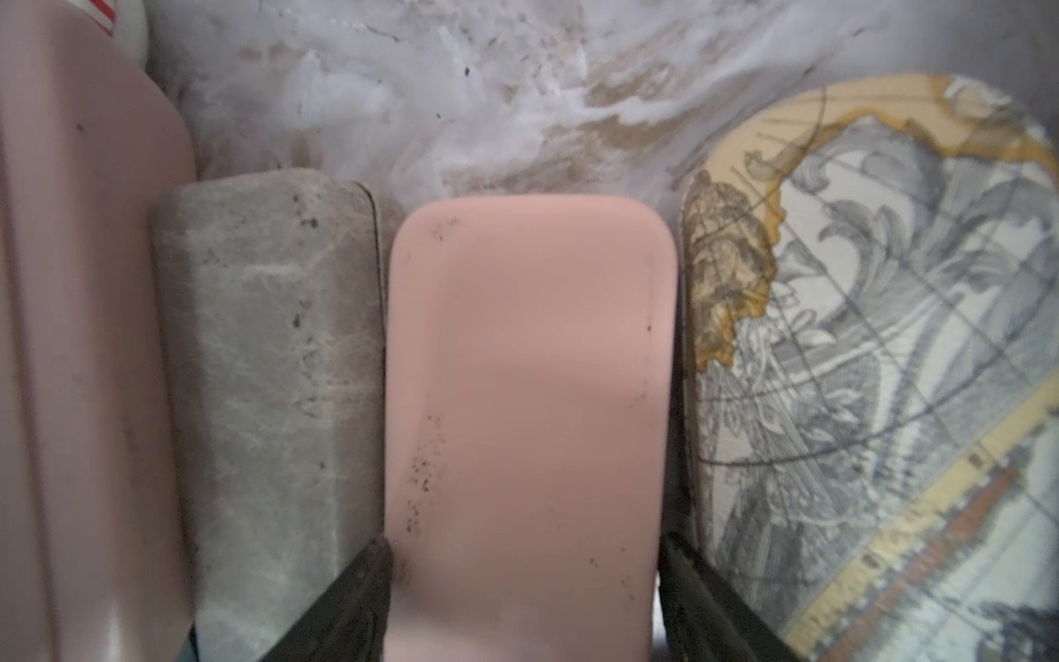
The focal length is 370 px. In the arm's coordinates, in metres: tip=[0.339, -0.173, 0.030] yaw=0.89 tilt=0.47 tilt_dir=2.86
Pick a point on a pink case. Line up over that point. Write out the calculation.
Pink case: pixel (527, 373)
Where the gripper would land: (523, 554)
Gap right in the image: about 0.003 m
Gap up in the image: about 0.045 m
Image right, in the arm's axes = (cos(yaw), sin(yaw)) = (cos(0.89), sin(0.89)) = (0.629, 0.777)
Image up, in the arm's axes = (-sin(yaw), cos(yaw)) = (-0.777, 0.629)
Move = gap right * image right + gap up * image up = 0.003 * (0.629, 0.777) + 0.045 * (-0.777, 0.629) = (-0.033, 0.031) m
Goal = tip + move = (0.339, -0.173) + (-0.033, 0.031) = (0.306, -0.142) m
Distance to move = sqrt((-0.033)^2 + 0.031^2) = 0.045 m
Lined up before the move (within 0.02 m)? 0.045 >= 0.02, so no
